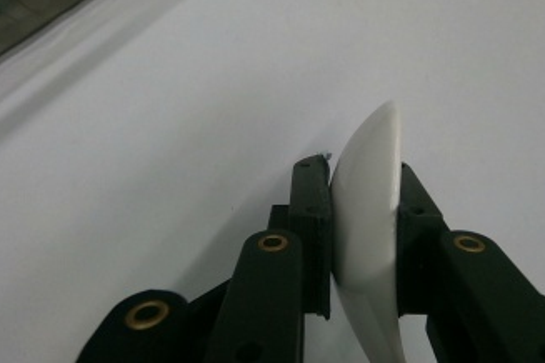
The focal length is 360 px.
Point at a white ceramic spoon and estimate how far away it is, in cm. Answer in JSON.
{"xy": [367, 174], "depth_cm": 8.7}
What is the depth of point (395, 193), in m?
0.084
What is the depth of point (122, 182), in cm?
13.4
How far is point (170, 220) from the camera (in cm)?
13.0
